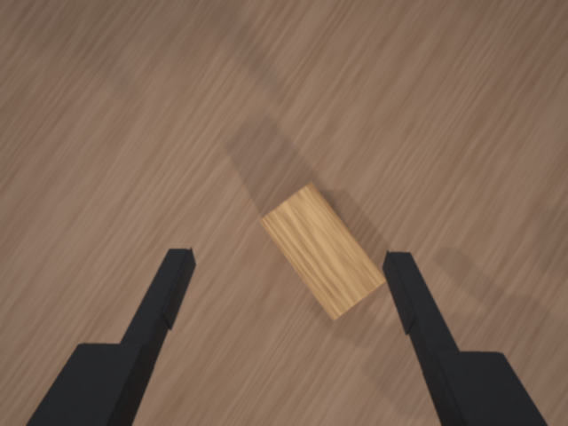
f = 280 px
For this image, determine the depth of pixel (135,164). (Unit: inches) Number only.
8

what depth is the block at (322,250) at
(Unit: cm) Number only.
16

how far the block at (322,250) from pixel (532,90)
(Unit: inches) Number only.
8

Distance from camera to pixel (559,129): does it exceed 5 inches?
Yes

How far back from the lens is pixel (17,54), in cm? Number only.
21

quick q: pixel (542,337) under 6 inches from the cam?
No

